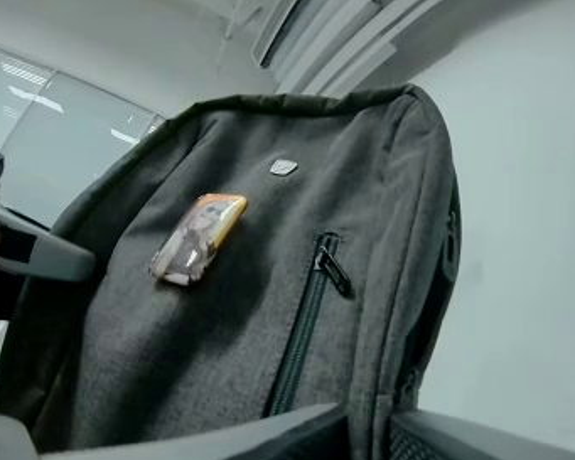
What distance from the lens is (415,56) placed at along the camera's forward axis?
1.536 meters

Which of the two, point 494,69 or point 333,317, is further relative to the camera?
point 494,69

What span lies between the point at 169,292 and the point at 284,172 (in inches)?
4.31

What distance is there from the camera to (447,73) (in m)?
1.052

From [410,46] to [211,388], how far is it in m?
2.310

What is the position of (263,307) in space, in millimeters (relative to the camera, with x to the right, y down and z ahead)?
(-14, 41, 138)

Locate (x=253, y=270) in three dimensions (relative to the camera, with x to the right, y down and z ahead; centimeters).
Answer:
(-2.0, 2.3, 15.1)

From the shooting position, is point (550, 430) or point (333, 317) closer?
point (333, 317)

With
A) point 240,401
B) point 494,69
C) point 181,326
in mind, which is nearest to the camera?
point 240,401

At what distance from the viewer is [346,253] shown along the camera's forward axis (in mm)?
134

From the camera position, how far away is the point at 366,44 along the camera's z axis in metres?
1.421

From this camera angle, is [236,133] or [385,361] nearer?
[385,361]

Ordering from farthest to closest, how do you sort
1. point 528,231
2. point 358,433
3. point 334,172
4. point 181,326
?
1. point 528,231
2. point 334,172
3. point 181,326
4. point 358,433

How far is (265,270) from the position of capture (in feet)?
0.489

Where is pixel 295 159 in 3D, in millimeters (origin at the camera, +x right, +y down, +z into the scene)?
(5, -54, 199)

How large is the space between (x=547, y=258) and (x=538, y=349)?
0.196 metres

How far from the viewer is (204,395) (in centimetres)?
12.2

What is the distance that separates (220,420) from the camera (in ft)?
0.370

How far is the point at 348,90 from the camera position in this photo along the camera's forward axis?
1856mm

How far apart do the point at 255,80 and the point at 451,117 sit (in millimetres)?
2233

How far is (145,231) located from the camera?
0.191 meters

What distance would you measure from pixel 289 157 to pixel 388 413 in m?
0.183

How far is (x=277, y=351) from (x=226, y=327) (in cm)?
3.4
